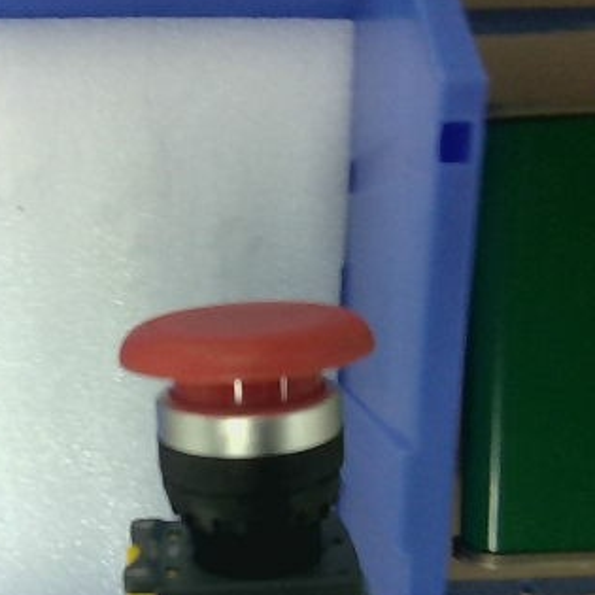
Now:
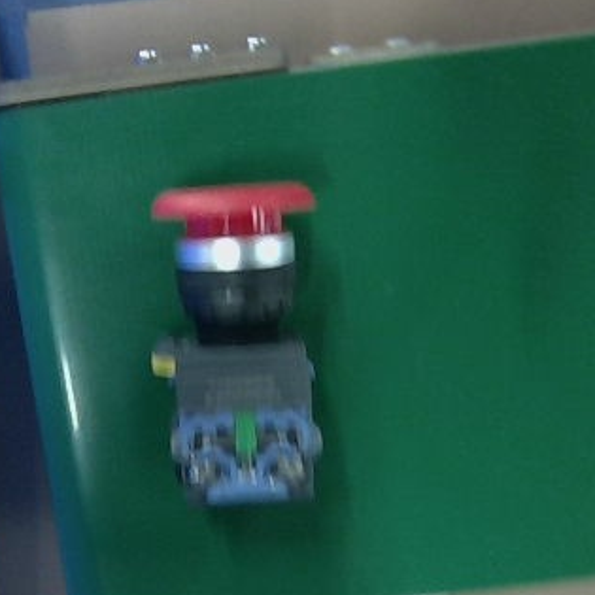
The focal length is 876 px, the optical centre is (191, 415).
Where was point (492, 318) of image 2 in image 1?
out of view
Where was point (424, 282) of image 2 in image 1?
out of view
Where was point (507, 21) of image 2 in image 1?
out of view
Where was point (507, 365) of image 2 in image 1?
out of view
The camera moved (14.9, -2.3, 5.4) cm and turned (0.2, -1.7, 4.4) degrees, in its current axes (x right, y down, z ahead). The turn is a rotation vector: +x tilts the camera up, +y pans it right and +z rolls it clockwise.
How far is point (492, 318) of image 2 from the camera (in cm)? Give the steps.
Match in image 1: out of view, so can't triangulate
Depth: about 23.2 cm
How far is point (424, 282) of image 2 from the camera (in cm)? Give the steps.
Match in image 1: out of view, so can't triangulate
Depth: about 23.1 cm
